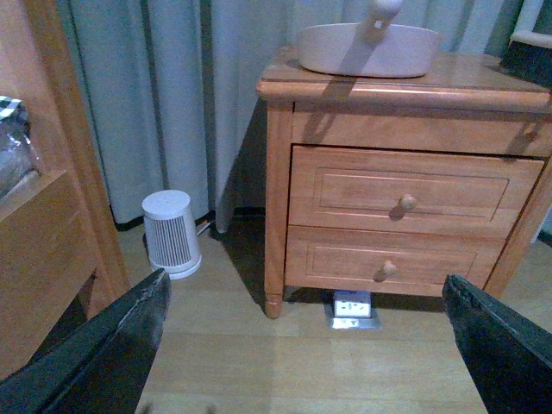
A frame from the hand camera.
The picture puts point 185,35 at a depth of 742 millimeters.
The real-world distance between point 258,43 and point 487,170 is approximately 541 millimeters.
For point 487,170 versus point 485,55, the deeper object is point 485,55.
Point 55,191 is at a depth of 437 millimeters.
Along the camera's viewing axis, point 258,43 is 770 millimeters out.
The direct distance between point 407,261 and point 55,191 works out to 567 millimeters.
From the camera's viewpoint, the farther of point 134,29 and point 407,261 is point 134,29.
